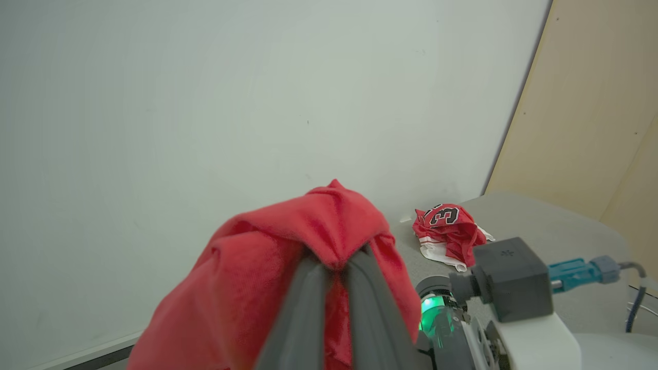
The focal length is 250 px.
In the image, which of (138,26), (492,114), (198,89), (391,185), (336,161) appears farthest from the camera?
(492,114)

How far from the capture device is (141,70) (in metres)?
0.44

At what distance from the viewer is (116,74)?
41.8cm

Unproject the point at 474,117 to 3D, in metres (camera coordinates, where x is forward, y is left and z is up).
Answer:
(1.206, -0.707, 0.379)

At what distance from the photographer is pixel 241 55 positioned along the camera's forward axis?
0.53m

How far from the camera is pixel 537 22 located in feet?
3.40

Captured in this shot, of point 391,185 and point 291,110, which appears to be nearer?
point 291,110

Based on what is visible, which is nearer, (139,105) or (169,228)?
(139,105)

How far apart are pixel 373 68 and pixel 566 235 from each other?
2.446 feet

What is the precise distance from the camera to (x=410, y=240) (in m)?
0.65

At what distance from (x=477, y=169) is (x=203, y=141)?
1.47 m

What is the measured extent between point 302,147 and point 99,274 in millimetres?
545

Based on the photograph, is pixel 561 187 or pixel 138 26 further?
pixel 561 187

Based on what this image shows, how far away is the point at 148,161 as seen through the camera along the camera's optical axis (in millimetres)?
496

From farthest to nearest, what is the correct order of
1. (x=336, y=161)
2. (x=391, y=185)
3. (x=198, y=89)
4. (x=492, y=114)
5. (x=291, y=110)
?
(x=492, y=114) → (x=391, y=185) → (x=336, y=161) → (x=291, y=110) → (x=198, y=89)

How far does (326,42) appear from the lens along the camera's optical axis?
2.063 ft

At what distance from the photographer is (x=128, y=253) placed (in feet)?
1.75

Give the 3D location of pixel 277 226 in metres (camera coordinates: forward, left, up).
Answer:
(0.089, 0.018, -0.011)

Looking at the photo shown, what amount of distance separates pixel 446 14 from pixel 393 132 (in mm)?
432

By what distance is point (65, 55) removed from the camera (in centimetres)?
36.9

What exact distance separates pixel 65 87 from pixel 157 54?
0.504ft

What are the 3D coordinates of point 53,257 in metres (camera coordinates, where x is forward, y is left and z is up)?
(0.452, 0.528, -0.118)

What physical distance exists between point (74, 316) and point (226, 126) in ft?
1.73
